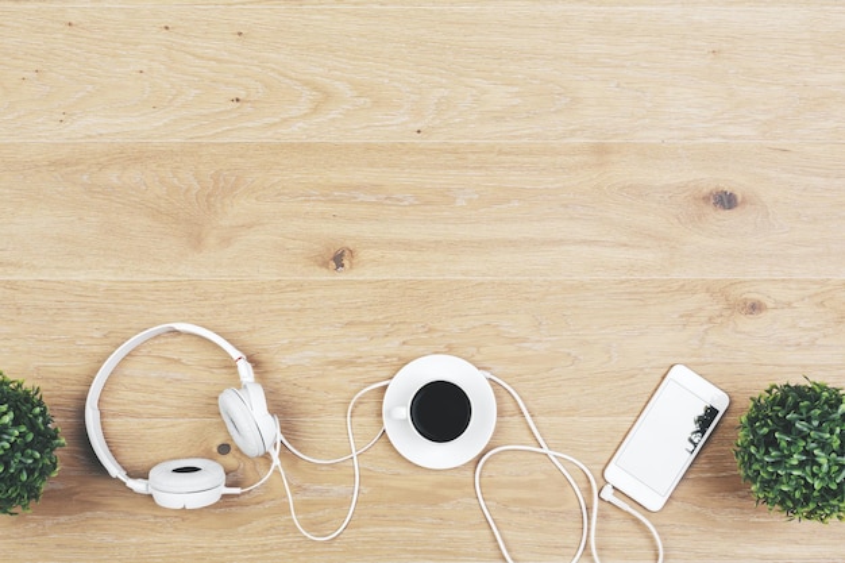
Does the width of the white headphone at 189,470 exceed 8 centimeters? Answer yes or no. Answer: yes
Figure out the length of the white smartphone at 666,438. Reply in plain English. Answer: 13.2 centimeters.
check: width of the white smartphone at 666,438 < 11 centimeters? Answer yes or no. Answer: yes
Is the headphone headband at 111,366 more than 9 centimeters in width? Answer yes or no. Answer: yes
